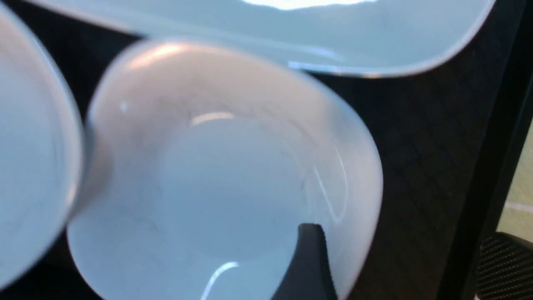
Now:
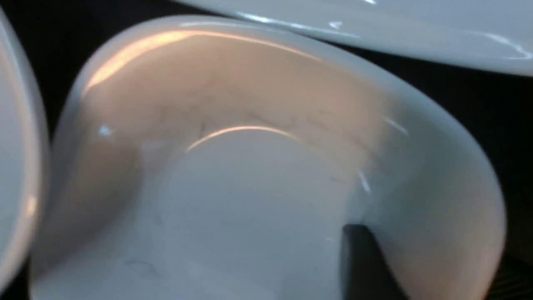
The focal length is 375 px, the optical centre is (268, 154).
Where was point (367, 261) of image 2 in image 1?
on the gripper
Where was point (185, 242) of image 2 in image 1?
[162, 201]
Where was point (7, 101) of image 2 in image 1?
[35, 104]
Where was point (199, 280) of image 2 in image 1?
[173, 228]
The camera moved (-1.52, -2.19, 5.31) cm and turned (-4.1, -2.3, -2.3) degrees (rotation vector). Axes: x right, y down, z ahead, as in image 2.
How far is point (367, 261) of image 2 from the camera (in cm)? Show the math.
Match in image 1: it moves with the camera, so can't triangulate
Estimated depth ≈ 9.1 cm
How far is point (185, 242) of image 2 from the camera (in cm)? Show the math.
Match in image 1: (162, 201)
Lens distortion: small
Corrected for the turn = (162, 201) rotated by (4.1, 2.3, 2.3) degrees = (177, 170)
Parallax in y = 170 - 242 = -72 px
Pixels from centre = 170 - 154 = 16 px
Depth = (focal length · move down - pixels from centre · move ahead) / parallax = (375 · (-2.19) - 16 · 5.31) / (-72) = (-821.25 - 84.96) / (-72) = -906.21 / (-72) = 12.6 cm
